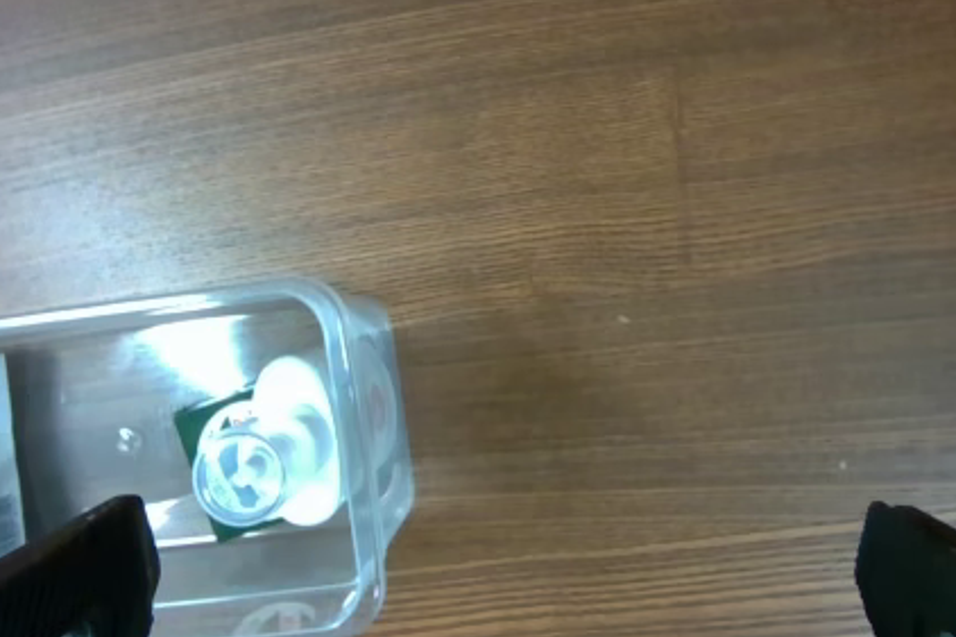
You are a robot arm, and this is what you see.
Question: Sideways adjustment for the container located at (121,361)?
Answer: 20.9 centimetres to the left

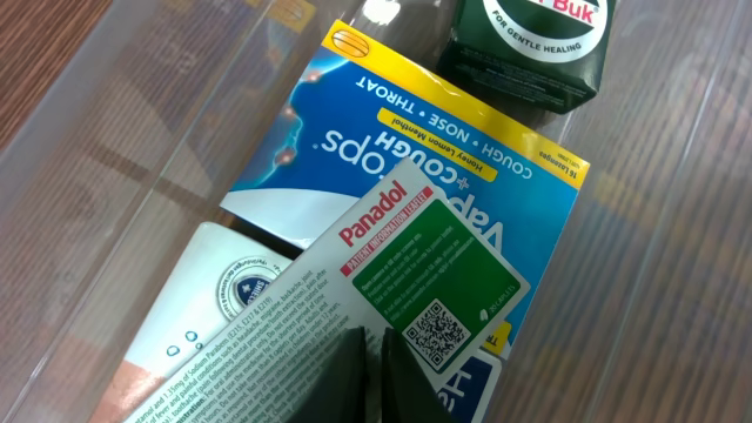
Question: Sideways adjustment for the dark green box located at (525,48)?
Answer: 5.8 centimetres to the right

